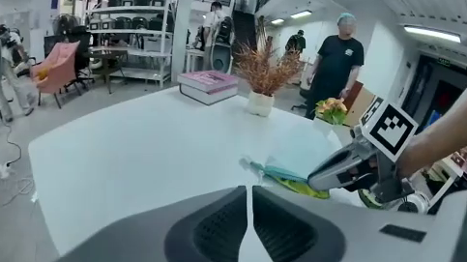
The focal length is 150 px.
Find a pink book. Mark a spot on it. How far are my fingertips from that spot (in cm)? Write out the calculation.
Where the fingertips would meet: at (256, 183), depth ≈ 11.0 cm
Pink book: at (210, 80), depth ≈ 51.2 cm
Ahead = object depth - fingertip depth = 51.2 - 11.0 = 40.2 cm
Right of the fingertips ≈ -13.9 cm
Down from the fingertips ≈ -18.4 cm
Total distance = sqrt(ahead^2 + right^2 + down^2) = sqrt(40.2^2 + (-13.9)^2 + (-18.4)^2) = 46.3 cm
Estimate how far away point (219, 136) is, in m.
0.359
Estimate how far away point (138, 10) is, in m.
1.832
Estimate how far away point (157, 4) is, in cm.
188.1
